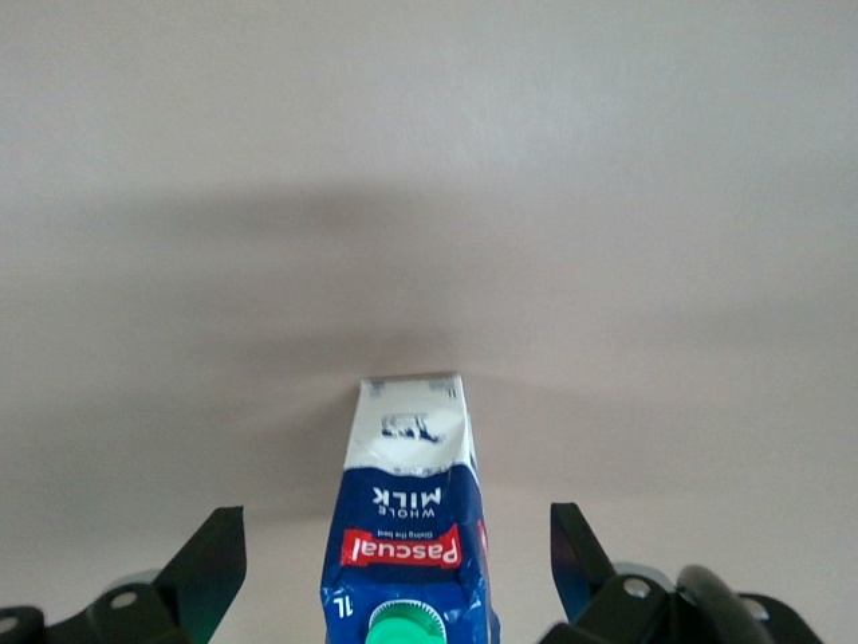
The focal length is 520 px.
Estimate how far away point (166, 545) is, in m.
0.420
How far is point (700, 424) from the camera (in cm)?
40.5
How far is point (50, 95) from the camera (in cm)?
32.1
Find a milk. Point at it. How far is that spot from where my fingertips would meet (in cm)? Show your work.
Where the fingertips would meet: at (398, 513), depth ~ 16.4 cm
Milk: at (409, 510), depth ~ 25.5 cm
Ahead = object depth - fingertip depth = 25.5 - 16.4 = 9.1 cm
Right of the fingertips ~ 0.0 cm
Down from the fingertips ~ 3.2 cm
Total distance = sqrt(ahead**2 + right**2 + down**2) = sqrt(9.1**2 + 0.0**2 + 3.2**2) = 9.6 cm
